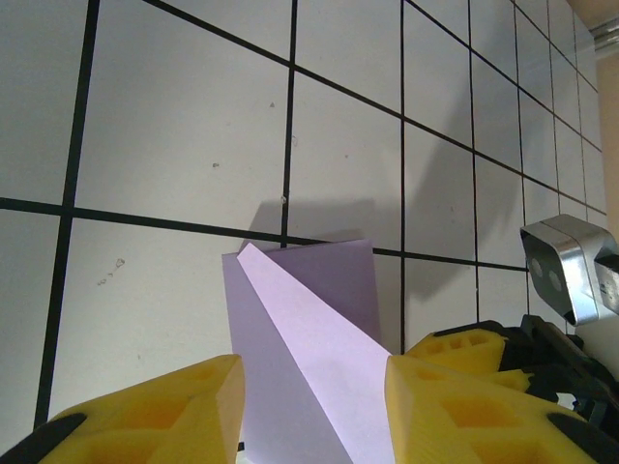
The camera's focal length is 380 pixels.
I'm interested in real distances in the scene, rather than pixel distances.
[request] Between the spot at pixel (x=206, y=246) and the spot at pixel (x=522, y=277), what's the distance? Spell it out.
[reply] thirty-three centimetres
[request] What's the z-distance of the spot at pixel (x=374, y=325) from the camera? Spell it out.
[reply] twenty-four centimetres
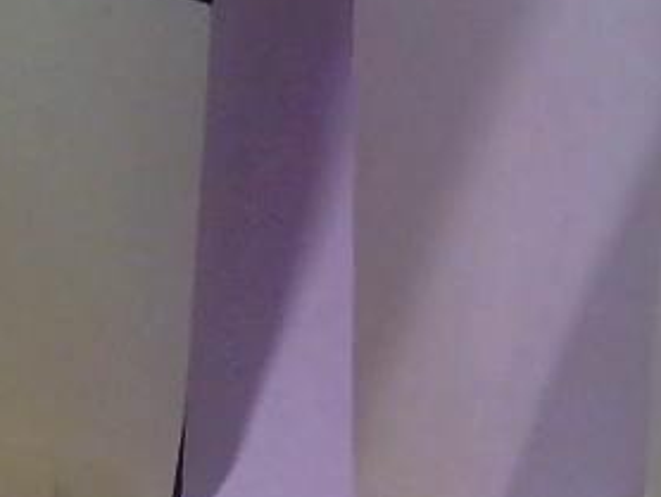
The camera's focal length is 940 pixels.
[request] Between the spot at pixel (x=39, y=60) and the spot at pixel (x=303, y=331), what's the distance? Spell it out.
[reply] four centimetres
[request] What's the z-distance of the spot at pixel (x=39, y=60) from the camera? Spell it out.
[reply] eight centimetres
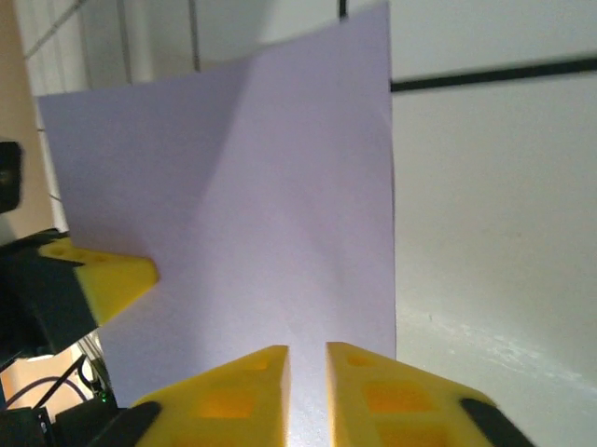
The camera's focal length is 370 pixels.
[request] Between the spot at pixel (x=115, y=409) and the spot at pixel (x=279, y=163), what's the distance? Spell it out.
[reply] forty-four centimetres
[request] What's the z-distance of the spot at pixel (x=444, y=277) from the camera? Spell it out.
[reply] eleven centimetres
